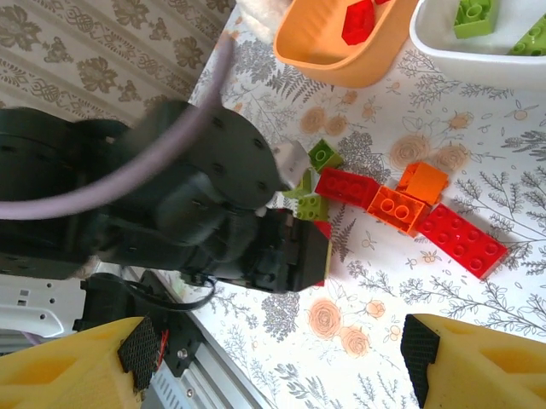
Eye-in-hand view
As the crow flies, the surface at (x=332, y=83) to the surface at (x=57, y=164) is 34.1 centimeters.
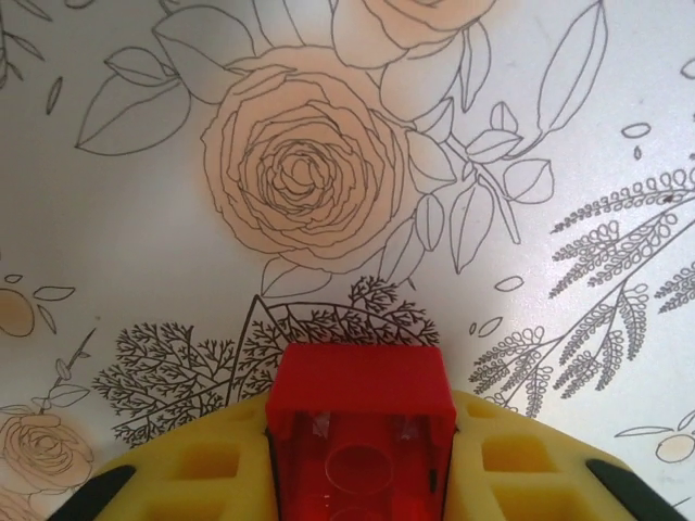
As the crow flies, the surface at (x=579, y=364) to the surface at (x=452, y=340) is 2.8 centimeters.
